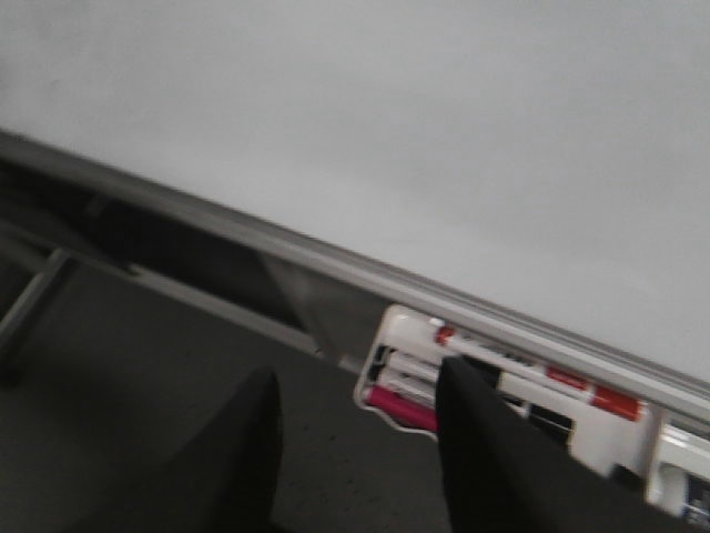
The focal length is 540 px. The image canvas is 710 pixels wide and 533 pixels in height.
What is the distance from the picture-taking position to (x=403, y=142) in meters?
0.242

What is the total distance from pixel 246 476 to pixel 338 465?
1023 millimetres

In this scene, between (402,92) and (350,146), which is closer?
(402,92)

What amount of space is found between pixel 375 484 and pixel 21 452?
2.417 feet

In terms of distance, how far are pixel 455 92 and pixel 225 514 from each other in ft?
0.621

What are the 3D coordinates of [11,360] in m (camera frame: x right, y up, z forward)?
(-0.773, -0.234, 1.217)

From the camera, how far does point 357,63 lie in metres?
0.234

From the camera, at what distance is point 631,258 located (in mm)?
224

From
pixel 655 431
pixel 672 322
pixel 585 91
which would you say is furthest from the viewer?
pixel 655 431

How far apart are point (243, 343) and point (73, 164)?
87.7 centimetres

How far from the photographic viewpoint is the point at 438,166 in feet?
0.790

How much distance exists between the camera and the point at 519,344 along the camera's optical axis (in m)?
0.262

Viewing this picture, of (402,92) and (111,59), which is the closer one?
(402,92)

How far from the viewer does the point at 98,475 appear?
1.090 m

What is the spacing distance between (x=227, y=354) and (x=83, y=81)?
926mm

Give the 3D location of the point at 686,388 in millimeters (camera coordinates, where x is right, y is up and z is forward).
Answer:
(142, -58, 239)

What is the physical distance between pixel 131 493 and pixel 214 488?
0.034ft

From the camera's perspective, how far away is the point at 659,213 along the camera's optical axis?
0.694 ft

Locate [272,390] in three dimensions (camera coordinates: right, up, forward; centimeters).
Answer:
(-1.6, -2.5, 10.1)

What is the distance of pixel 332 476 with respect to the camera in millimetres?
1032

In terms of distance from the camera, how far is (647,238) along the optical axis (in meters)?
0.218

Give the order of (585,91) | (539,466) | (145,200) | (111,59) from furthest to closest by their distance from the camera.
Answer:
(145,200), (111,59), (585,91), (539,466)

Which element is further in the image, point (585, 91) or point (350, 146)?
point (350, 146)
